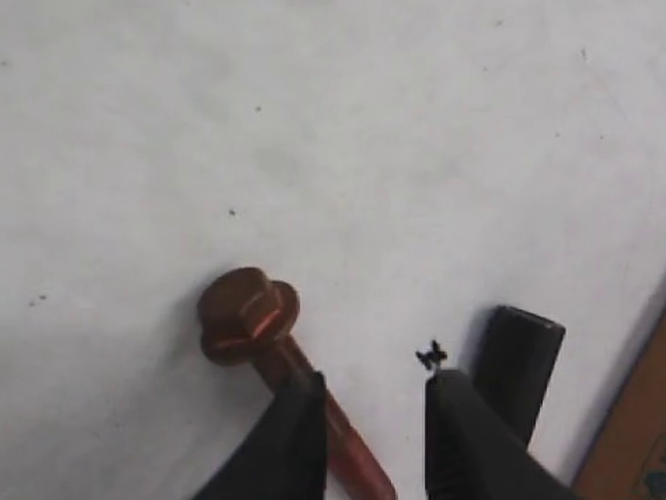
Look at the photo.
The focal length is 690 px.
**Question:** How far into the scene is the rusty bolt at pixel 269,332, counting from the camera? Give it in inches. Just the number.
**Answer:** 5.4

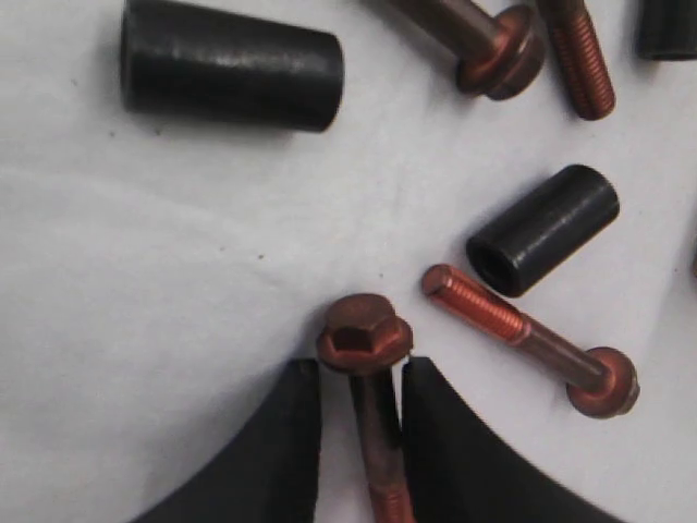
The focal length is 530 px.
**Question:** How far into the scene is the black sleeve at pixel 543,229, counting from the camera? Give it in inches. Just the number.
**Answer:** 5.1

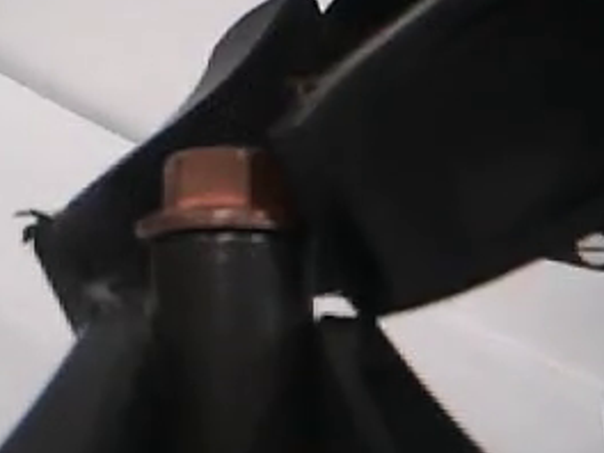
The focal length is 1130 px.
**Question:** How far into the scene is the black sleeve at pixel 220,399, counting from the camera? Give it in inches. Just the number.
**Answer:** 4.3

